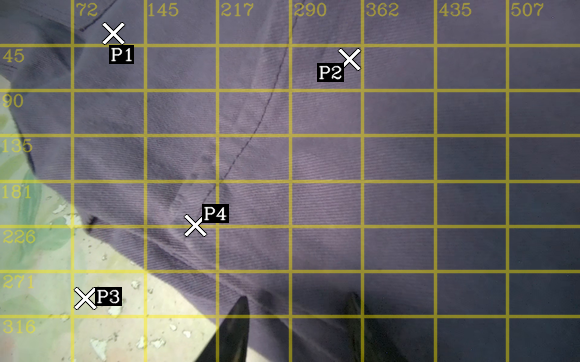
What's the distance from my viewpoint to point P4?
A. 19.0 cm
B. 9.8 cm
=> B
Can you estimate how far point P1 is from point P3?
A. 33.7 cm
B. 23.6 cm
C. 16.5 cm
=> C
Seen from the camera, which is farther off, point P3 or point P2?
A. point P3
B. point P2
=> A
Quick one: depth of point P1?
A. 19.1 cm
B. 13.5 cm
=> B
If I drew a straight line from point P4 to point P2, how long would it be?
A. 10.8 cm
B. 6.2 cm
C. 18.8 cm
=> A
